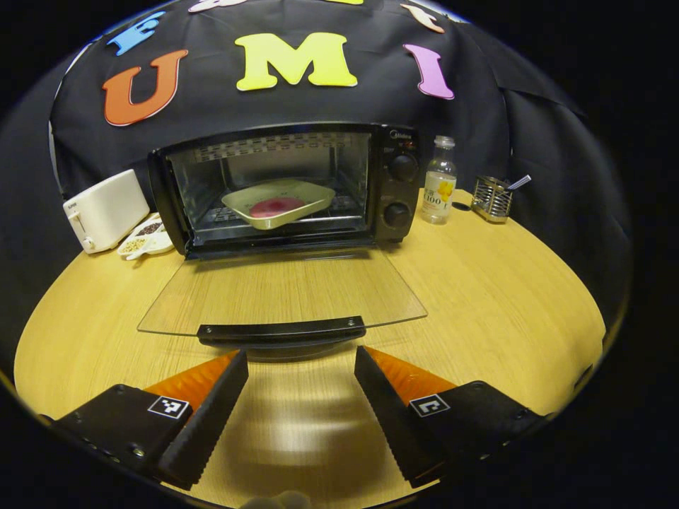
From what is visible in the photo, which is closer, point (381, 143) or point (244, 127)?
point (381, 143)

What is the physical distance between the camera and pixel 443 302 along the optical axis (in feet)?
0.780

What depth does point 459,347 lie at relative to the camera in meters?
0.185

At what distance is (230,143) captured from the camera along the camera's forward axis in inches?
7.70

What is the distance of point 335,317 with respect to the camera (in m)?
0.219

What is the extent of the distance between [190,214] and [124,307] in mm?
178

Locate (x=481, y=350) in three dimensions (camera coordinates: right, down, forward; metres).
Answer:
(0.151, 0.108, 0.178)

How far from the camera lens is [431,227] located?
1.273 ft

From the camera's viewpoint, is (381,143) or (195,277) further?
(195,277)

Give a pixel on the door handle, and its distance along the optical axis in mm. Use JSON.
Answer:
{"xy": [281, 330], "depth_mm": 156}

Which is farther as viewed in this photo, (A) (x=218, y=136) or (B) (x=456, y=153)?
(B) (x=456, y=153)

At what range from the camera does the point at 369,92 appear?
0.481m

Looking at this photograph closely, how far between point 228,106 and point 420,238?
0.577 meters

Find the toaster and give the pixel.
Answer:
(104, 210)

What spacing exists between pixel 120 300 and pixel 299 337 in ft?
0.891

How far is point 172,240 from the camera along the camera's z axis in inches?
9.56

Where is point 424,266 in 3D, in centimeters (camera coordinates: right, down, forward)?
(11.7, 1.8, 29.2)

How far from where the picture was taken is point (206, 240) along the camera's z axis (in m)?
0.271

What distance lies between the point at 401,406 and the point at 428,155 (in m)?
0.751
